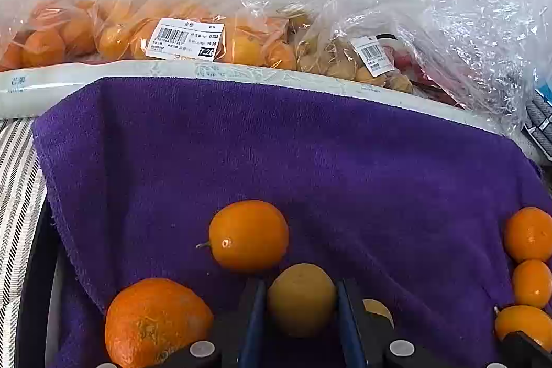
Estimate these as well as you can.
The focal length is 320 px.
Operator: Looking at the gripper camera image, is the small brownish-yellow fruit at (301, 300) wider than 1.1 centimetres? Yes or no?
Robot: yes
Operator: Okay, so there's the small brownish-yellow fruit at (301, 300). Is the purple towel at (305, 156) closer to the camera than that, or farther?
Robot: farther
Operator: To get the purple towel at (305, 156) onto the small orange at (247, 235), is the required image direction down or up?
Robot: down
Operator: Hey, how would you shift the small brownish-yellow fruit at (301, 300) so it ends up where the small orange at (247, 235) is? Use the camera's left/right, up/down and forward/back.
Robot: left by 2.1 centimetres, then up by 2.2 centimetres, then forward by 1.3 centimetres
